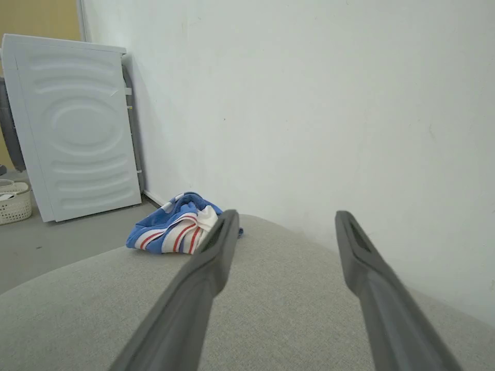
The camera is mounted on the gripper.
Need to know how long the white appliance is before moving on. Round it. Say it as you would aloud.
Answer:
Ninety-one centimetres.
In terms of distance to the camera, which is greater: the garment or the pale basket?
Answer:
The pale basket.
Guess how far the white appliance is from the lens. Round it. Say it as you would aloud.
Answer:
One hundred thirty centimetres.
